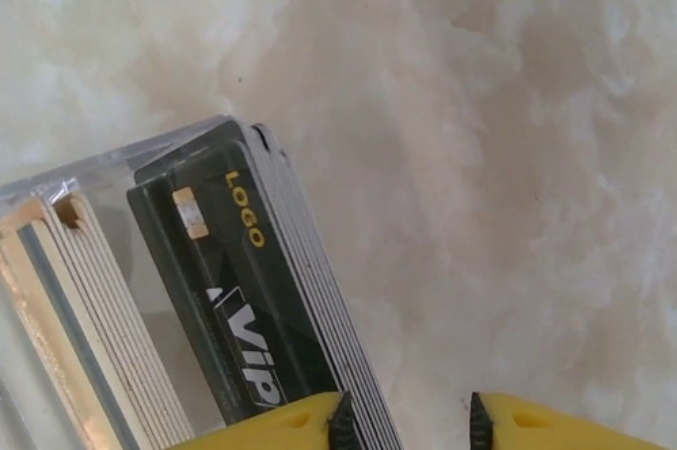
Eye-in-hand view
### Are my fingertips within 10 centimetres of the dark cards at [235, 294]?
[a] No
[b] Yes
[b] Yes

